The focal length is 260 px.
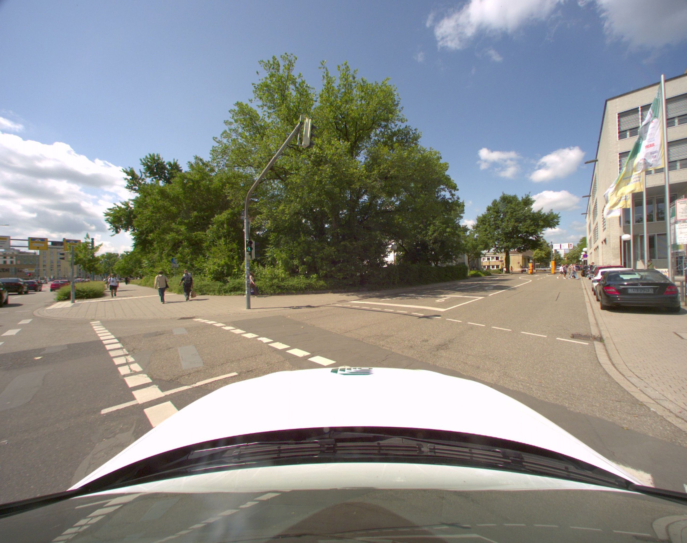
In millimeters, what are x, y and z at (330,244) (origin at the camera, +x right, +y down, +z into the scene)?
(-1592, -2256, 22613)

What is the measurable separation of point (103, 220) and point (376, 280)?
39.2 m

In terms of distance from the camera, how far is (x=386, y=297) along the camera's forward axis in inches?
587

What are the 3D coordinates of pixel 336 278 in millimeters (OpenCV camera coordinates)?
(-851, 595, 19004)

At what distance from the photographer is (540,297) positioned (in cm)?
1310

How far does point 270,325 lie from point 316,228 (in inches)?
573

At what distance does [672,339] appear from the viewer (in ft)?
17.2

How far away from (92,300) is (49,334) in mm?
13385

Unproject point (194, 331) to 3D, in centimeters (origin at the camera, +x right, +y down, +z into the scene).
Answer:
(-416, 164, 693)

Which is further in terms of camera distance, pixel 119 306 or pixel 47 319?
pixel 119 306

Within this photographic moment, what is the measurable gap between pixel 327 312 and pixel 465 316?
195 inches

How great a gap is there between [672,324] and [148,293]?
2881cm

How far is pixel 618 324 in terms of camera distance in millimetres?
6889

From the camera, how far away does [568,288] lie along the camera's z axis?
57.6 feet

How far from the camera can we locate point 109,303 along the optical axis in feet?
48.8

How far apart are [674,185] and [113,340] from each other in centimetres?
4463

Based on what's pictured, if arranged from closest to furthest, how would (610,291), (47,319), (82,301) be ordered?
1. (610,291)
2. (47,319)
3. (82,301)

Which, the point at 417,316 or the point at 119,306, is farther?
the point at 119,306

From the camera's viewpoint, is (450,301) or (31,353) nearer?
(31,353)

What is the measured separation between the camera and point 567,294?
14234 mm

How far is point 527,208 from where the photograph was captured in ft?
174

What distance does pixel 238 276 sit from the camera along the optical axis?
18.3 m

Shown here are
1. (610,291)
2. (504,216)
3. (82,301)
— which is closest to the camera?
(610,291)
